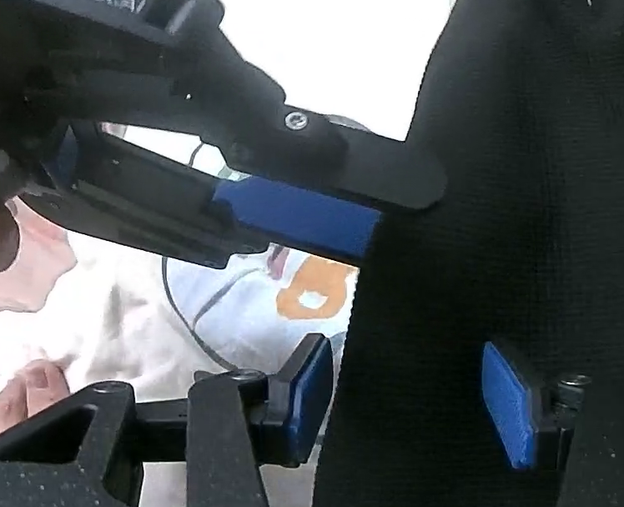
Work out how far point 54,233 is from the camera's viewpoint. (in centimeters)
34.7 cm
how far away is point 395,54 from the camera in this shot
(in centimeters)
27.3 cm
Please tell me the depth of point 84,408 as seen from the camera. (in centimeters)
8.8 cm
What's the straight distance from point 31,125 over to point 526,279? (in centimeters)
15.5 cm
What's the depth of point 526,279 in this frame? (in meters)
0.193 m
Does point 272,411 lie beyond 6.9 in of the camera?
no
